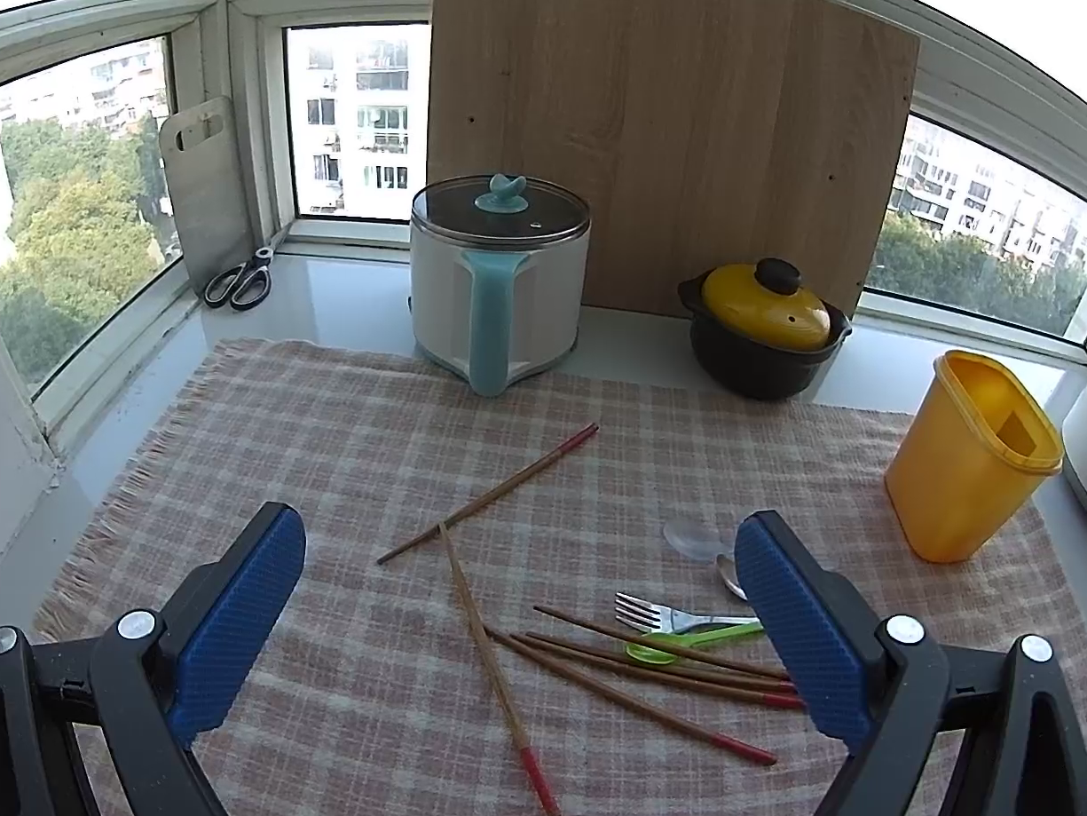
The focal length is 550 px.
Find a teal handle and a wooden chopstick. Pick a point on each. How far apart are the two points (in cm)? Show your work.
Teal handle: pixel (494, 269), depth ≈ 42.0 cm
Wooden chopstick: pixel (568, 445), depth ≈ 45.2 cm
Difference across the image ≈ 15.3 cm
Depth difference = 45.2 - 42.0 = 3.2 cm
Total distance = √(difference across the image² + depth difference²) = √(15.3² + 3.2²) = 15.6 cm
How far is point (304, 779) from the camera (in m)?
0.226
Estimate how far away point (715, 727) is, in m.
0.267
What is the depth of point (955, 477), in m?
0.322
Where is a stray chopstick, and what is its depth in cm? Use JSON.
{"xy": [460, 582], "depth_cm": 34.3}
